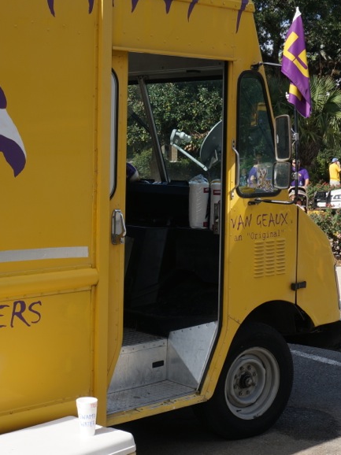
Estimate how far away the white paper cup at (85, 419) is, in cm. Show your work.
Endpoints: (87, 396), (87, 436)
Physical size ≈ 19.7 cm
Size in pixels = 436 - 396 = 40 px
Focal length ≈ 780 px
Distance = focal length * physical size / size in pixels = 780 * 19.7 / 40 = 384.1 cm
